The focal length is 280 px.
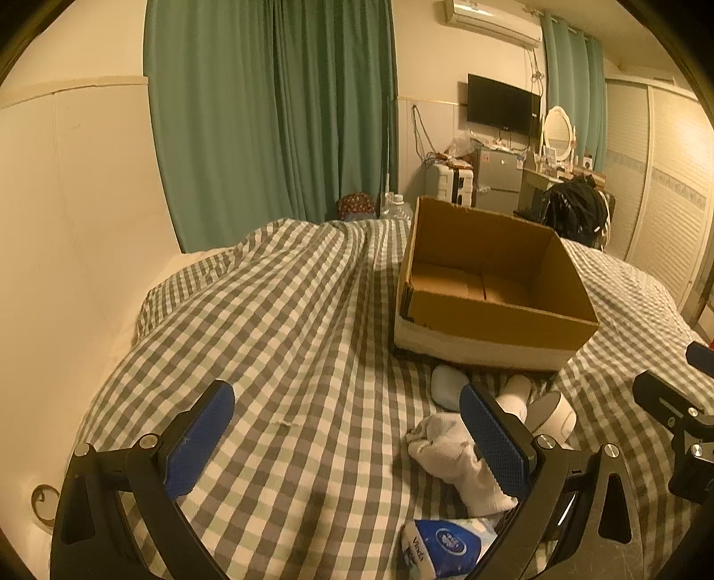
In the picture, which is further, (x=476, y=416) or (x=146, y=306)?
(x=146, y=306)

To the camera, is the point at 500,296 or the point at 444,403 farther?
the point at 500,296

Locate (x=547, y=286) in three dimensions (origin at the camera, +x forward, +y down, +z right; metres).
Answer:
(0.267, -0.018, 0.243)

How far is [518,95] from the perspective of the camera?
1.06 meters

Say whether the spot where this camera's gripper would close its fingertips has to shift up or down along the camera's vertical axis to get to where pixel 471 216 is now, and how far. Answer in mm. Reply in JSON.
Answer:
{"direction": "up", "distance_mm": 136}

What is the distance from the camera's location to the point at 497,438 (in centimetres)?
6.9

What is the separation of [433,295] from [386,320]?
10.8 cm

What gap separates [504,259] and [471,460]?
0.28 metres

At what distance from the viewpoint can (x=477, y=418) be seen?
8.4 cm

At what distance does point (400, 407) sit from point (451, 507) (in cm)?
9.3

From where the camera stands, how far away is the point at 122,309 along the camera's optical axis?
340mm

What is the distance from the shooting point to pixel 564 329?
0.17 metres

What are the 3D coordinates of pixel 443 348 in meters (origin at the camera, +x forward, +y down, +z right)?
(0.217, 0.040, 0.080)

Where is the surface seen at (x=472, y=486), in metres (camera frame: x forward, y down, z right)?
(0.119, 0.108, 0.072)

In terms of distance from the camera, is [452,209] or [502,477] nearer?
[502,477]

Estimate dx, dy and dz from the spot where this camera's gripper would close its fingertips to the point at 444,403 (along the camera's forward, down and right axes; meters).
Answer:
(0.075, 0.052, 0.080)

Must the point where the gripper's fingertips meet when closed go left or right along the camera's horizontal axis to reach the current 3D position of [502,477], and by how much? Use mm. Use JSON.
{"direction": "right", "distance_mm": 49}

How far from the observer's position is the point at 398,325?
0.22 meters

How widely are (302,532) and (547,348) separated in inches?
8.98

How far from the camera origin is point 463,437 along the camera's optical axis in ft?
0.43

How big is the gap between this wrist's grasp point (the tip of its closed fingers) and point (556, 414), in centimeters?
15.7

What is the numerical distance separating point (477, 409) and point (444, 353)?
0.459ft

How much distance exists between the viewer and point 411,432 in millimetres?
180

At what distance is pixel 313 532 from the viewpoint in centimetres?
10.8

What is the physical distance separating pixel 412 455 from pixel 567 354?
16.9 centimetres

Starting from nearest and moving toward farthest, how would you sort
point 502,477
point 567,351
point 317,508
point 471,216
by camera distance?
point 502,477
point 317,508
point 567,351
point 471,216

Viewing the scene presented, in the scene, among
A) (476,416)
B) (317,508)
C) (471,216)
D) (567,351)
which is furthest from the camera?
(471,216)
